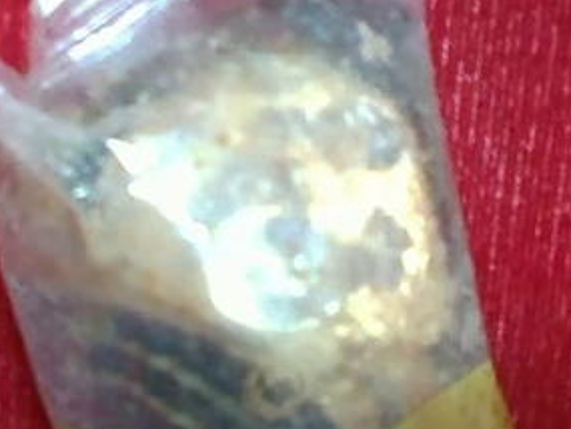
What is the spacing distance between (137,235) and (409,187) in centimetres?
2.4

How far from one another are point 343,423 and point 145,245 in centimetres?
2.2

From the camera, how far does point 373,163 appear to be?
0.340ft

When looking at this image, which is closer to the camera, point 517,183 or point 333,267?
point 333,267

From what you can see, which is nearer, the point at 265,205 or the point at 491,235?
the point at 265,205

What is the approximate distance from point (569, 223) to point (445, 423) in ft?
0.121

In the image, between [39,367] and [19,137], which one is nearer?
[19,137]

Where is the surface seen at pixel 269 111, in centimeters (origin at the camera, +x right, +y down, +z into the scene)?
(-0.1, -0.8, 10.0)

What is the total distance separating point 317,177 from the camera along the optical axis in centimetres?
10.1

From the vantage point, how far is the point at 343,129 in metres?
0.103

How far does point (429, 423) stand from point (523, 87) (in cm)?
4.3

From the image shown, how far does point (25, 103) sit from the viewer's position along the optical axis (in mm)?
96

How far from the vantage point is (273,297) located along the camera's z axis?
0.098 meters

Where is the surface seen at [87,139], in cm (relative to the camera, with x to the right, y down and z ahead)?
(-1.5, -0.6, 9.4)

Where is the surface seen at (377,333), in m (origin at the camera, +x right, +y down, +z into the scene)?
(0.008, 0.010, 0.102)

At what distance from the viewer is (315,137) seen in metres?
0.101

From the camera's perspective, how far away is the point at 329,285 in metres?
0.100

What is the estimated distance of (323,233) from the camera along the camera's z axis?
10.0 cm

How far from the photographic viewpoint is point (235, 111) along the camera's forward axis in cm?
9.9
